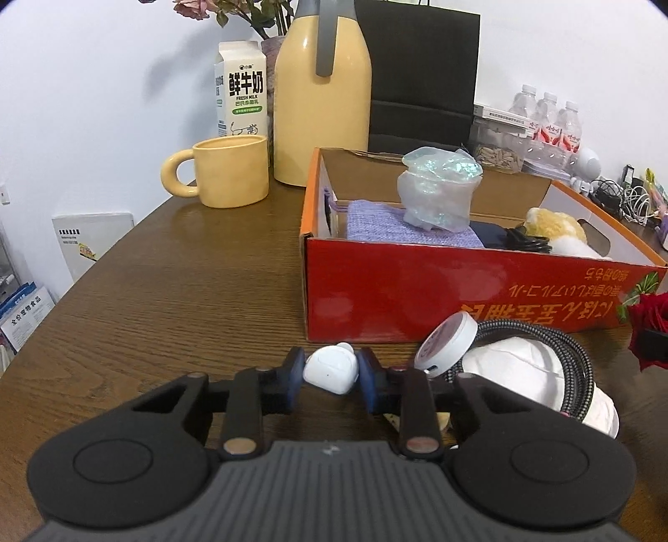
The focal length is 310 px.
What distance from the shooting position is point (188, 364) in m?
0.167

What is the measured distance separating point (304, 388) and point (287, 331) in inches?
1.82

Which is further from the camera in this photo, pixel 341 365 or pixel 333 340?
pixel 333 340

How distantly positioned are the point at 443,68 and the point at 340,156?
0.300 metres

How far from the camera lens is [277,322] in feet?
0.664

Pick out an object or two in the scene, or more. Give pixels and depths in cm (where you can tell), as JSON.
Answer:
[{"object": "purple cloth", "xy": [393, 229], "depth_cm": 21.1}, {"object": "coiled braided cable", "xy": [576, 363]}, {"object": "wooden table", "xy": [188, 292], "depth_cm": 22.4}, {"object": "box", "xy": [418, 292], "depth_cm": 16.1}, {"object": "yellow mug", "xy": [232, 171], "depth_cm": 33.6}, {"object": "small white earbud case", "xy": [330, 367], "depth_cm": 14.0}]

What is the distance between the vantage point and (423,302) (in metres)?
0.165

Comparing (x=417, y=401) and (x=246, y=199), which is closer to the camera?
(x=417, y=401)

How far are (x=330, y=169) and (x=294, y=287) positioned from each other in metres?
0.174

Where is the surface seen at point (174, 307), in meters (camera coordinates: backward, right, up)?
(-0.210, -0.117, -0.021)

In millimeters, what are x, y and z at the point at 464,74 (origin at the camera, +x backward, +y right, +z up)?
(-415, 229, 352)

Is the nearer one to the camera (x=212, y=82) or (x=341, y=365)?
(x=341, y=365)

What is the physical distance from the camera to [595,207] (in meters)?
0.263

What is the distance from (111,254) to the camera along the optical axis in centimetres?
26.9

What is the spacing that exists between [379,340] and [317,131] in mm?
300

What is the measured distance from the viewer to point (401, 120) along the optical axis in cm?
48.5

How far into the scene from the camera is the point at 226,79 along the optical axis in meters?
0.395

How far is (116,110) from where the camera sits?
1.892ft
